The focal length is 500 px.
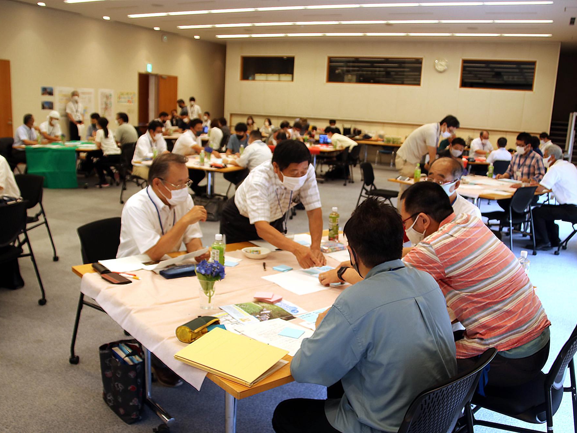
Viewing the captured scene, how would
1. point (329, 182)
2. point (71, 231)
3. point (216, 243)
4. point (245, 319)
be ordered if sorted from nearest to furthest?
point (245, 319)
point (216, 243)
point (71, 231)
point (329, 182)

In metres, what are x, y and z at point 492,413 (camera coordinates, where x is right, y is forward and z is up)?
(1.18, 2.92, -1.14)

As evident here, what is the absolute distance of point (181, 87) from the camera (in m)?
17.1

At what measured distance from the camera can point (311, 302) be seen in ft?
7.94

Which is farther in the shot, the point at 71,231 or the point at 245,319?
the point at 71,231

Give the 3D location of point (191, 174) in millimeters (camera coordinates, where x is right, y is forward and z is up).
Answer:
(-1578, 8129, 686)

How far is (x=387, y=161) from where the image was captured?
16169 millimetres

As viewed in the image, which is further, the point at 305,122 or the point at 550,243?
the point at 305,122

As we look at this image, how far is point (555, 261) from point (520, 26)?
8018mm

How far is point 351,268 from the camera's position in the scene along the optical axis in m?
2.60

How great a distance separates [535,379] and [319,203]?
1826 millimetres

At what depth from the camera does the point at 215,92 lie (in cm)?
1880

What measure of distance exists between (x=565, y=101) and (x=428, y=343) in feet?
63.0

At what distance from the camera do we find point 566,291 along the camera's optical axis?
503cm

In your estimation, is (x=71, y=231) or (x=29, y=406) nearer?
(x=29, y=406)

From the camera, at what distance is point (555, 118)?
712 inches

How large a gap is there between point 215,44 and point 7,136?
28.9 ft

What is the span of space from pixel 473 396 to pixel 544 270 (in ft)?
13.4

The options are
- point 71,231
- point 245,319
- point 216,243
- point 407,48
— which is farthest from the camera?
point 407,48

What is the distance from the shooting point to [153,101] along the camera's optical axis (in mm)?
16236

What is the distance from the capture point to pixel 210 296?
88.3 inches

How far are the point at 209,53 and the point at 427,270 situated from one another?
689 inches

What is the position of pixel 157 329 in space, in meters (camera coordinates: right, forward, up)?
(-0.54, 2.04, -0.46)
